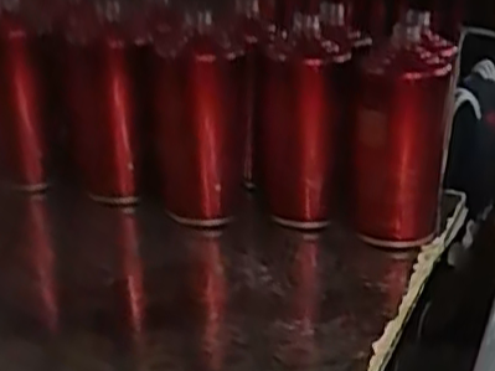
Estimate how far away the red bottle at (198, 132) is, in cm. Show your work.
Edges: (198, 11), (198, 226)
Actual size ≈ 20.7 cm
Apparent size = 226 − 11 = 215 px
Focal length ≈ 810 px
Distance = focal length × actual size ÷ apparent size = 810 × 20.7 ÷ 215 = 78.0 cm
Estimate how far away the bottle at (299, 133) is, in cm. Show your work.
Edges: (313, 15), (286, 225)
Actual size ≈ 21.2 cm
Apparent size = √((313 − 286)² + (225 − 15)²) = 212 px
Distance = focal length × actual size ÷ apparent size = 810 × 21.2 ÷ 212 = 81.0 cm
